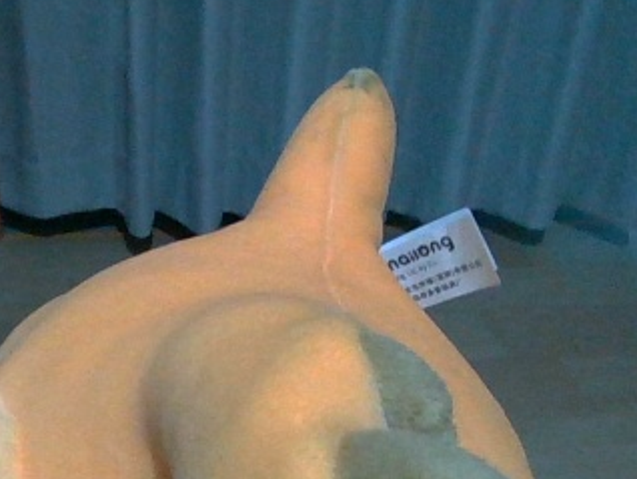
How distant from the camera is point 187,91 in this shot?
4.234ft

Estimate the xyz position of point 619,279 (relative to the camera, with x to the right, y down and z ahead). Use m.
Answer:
(0.454, 0.065, 1.300)

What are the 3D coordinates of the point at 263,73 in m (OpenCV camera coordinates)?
(-0.091, -0.263, 1.310)

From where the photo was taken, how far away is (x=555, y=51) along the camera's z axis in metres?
1.351

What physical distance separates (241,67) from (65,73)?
281 mm

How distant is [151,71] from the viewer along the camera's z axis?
1.239 m

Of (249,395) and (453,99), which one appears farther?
(453,99)

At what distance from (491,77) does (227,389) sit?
131.9 centimetres

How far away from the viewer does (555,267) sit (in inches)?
52.08

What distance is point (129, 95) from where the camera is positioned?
1252 mm

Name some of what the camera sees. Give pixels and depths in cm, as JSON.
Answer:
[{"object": "plush toy", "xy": [231, 441], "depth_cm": 7.6}]

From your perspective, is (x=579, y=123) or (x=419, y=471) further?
(x=579, y=123)

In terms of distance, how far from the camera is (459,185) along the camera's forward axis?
1.402 metres

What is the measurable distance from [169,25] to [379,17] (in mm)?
327

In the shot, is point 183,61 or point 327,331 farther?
point 183,61

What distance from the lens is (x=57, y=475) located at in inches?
4.76

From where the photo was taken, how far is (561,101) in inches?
53.55
